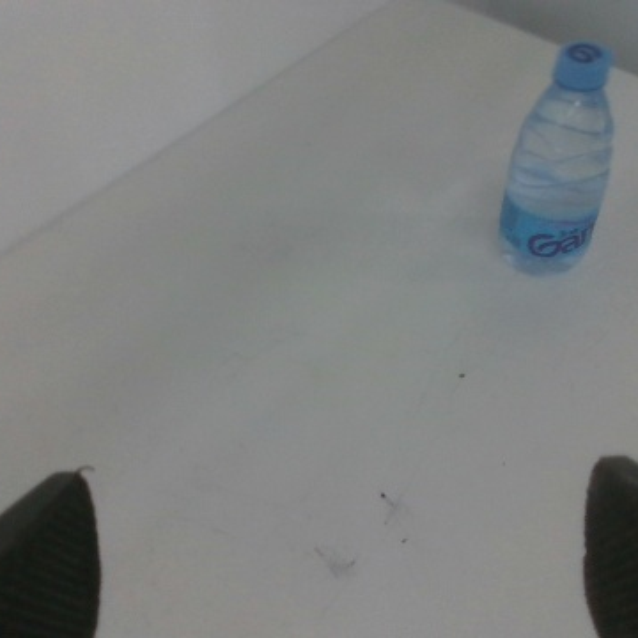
Q: Figure out whether the bottle at column 564, row 147 lies left or right of the hand.
A: Right
Q: What advance is still needed to bring the fingertips level with the bottle at column 564, row 147?
A: 39.5 centimetres
